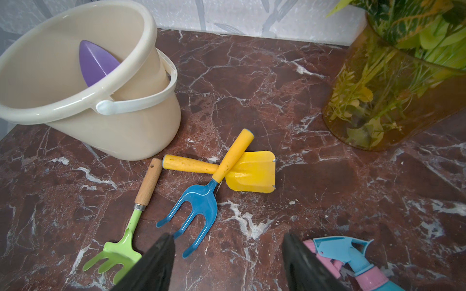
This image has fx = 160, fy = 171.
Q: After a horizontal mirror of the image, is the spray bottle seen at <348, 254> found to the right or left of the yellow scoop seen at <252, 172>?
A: left
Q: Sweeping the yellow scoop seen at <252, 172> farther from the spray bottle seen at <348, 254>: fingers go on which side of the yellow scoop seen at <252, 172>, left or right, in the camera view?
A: right
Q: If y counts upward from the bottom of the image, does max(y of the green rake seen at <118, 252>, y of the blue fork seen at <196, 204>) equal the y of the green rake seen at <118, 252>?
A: no
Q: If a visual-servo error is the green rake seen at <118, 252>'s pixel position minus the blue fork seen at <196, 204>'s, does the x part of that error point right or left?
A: left
